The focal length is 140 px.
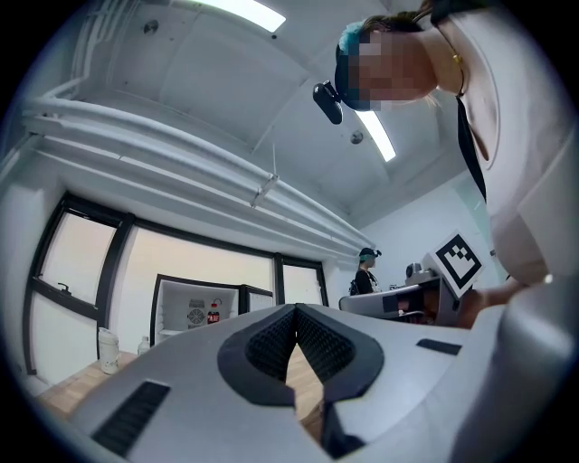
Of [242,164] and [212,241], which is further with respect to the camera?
[212,241]

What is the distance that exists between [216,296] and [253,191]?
862mm

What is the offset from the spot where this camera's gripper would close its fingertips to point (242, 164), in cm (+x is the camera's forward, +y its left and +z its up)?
(78.3, 35.8, 55.0)

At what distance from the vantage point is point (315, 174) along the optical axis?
7.841 feet

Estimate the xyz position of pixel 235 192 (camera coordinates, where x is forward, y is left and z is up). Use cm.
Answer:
(109.1, 46.7, 34.7)

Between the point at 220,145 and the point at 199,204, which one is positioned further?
the point at 220,145

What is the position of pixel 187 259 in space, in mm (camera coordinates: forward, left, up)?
(1108, 977, -259)

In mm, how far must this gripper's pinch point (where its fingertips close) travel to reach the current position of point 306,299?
1881

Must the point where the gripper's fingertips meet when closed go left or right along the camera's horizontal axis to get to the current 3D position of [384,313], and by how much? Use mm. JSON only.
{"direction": "right", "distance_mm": 99}

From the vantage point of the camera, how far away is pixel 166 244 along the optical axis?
3.350 ft

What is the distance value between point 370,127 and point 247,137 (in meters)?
1.669

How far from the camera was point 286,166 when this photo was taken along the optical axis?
221.9 centimetres

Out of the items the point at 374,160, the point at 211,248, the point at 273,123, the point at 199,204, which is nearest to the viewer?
the point at 199,204

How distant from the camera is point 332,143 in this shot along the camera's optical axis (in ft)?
6.289

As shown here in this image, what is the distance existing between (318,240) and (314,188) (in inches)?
44.30

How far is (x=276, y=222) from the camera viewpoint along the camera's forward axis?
1.588 metres

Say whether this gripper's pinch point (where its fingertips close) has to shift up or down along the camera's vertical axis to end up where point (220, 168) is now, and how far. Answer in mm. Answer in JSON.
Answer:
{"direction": "up", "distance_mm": 576}

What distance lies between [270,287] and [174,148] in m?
1.658

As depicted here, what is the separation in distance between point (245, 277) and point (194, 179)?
107.9 centimetres

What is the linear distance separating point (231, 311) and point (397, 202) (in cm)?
327.0

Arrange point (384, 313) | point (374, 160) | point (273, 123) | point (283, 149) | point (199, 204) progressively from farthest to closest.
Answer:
1. point (374, 160)
2. point (283, 149)
3. point (273, 123)
4. point (199, 204)
5. point (384, 313)

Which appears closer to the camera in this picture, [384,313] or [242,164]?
[384,313]

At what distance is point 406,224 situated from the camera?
2163mm

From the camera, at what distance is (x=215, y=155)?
0.784 metres

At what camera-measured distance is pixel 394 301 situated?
4.81 inches

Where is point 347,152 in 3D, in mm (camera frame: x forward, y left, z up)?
(2060, -988, 1394)

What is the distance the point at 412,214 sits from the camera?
6.942 ft
